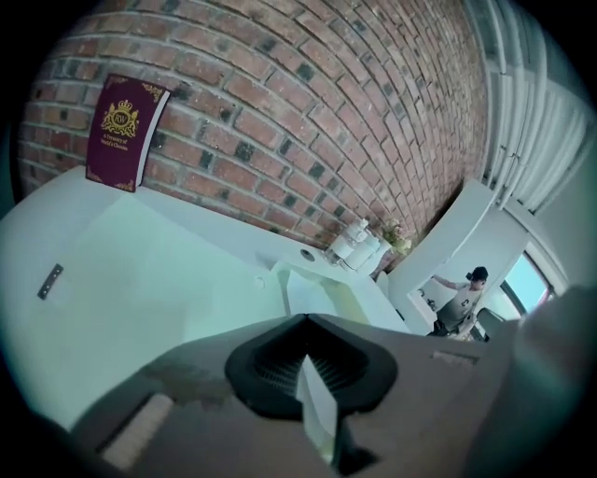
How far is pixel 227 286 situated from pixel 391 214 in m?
0.75

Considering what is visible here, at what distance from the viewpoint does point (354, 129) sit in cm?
31.8

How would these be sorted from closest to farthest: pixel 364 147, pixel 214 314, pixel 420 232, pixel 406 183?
pixel 214 314 < pixel 364 147 < pixel 406 183 < pixel 420 232

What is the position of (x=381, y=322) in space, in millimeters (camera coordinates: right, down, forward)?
(283, 289, 424)

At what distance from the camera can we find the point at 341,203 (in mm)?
486

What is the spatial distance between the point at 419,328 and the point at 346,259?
2.966 ft

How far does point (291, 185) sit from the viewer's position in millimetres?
376

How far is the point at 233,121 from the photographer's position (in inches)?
8.92

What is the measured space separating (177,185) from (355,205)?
0.57m

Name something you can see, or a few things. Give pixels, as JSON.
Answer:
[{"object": "sheet", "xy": [312, 293]}]

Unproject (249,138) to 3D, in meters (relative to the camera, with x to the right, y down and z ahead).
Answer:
(-0.116, -0.230, 0.263)

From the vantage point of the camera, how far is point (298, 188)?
389 mm

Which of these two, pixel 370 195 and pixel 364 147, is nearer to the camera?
pixel 364 147

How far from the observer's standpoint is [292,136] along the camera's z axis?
0.956ft

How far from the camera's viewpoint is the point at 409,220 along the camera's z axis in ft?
2.51

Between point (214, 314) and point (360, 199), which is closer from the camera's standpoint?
point (214, 314)

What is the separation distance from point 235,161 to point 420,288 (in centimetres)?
214.3

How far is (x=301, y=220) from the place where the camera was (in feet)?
1.55
